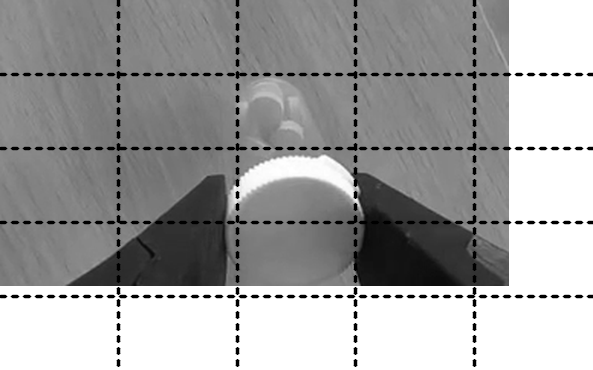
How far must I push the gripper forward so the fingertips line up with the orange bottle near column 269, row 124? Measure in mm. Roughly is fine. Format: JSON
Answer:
{"result_mm": 27}
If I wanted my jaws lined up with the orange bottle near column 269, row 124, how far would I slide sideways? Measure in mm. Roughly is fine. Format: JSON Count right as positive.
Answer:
{"right_mm": -5}
